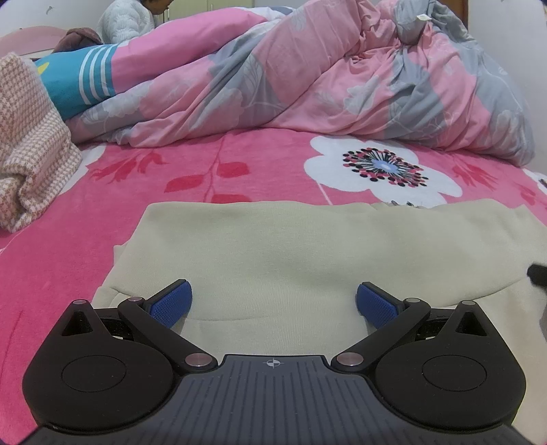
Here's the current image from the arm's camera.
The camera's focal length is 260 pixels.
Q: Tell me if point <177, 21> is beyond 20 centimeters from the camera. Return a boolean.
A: True
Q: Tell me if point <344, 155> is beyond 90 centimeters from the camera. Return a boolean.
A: False
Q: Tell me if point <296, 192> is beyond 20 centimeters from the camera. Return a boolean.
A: True
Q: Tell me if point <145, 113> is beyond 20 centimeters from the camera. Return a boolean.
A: True
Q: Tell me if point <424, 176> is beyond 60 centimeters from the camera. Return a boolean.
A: False
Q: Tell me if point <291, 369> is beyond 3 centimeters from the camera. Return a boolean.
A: True
